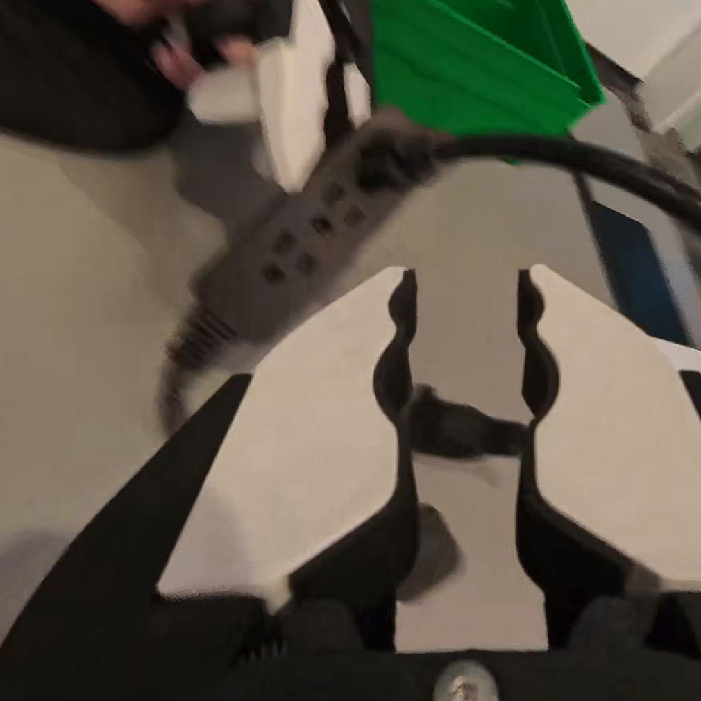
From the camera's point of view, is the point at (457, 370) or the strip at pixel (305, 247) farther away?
point at (457, 370)

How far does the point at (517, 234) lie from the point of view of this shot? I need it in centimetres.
45.7

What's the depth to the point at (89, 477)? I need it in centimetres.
24.6

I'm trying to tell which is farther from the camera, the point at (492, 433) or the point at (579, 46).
point at (579, 46)

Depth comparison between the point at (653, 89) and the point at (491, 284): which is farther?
point at (653, 89)

